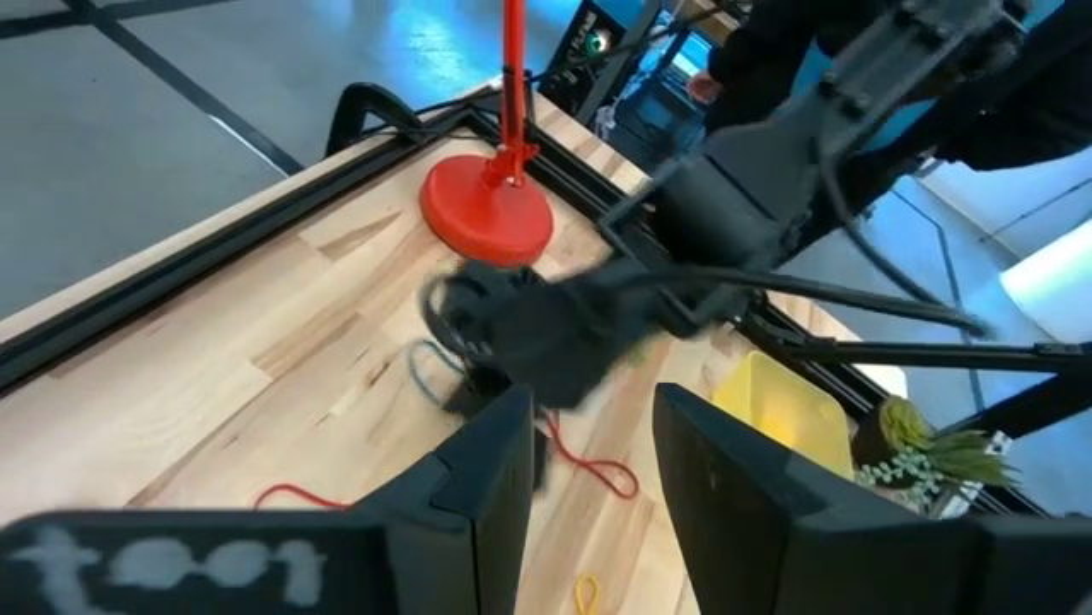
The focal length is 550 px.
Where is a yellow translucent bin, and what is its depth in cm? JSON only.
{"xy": [763, 393], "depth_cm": 63.0}
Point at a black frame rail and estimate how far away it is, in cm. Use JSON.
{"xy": [96, 316], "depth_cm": 35.7}
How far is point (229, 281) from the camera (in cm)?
42.9
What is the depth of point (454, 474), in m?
0.07
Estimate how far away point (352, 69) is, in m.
2.11
